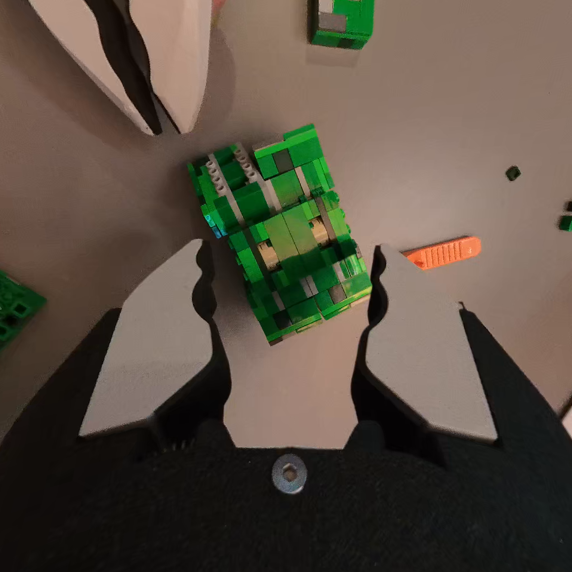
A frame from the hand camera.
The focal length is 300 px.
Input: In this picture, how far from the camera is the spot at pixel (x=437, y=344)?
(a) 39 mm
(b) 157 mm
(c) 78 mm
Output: c
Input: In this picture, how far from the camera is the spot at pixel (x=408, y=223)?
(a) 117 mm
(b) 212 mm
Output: b
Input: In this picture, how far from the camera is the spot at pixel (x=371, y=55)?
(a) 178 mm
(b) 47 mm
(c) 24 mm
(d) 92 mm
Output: a
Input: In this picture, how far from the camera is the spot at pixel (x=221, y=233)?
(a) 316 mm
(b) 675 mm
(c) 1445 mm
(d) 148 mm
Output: d
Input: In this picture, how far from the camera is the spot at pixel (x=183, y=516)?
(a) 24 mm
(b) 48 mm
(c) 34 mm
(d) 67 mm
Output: b
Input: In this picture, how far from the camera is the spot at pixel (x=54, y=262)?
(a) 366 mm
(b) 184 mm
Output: b
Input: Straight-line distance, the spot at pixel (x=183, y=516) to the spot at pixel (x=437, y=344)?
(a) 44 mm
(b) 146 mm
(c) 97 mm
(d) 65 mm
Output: d
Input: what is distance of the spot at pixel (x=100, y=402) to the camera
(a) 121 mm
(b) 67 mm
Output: b
